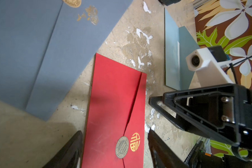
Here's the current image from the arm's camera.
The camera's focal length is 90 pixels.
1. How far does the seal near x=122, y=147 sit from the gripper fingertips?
Roughly 5.2 centimeters
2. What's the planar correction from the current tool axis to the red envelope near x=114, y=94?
Left by 0.3 centimeters and up by 1.4 centimeters
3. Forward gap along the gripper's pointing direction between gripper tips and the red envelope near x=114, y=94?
Roughly 4.9 centimeters
